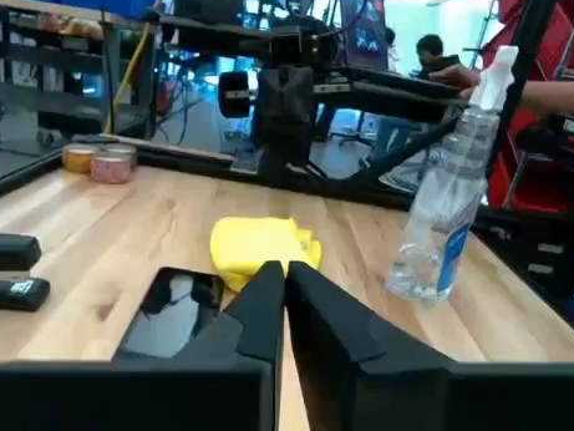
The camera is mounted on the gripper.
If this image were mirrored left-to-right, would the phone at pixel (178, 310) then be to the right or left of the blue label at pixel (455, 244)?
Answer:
Right
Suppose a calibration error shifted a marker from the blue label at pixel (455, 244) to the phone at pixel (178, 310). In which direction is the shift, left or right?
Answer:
Left
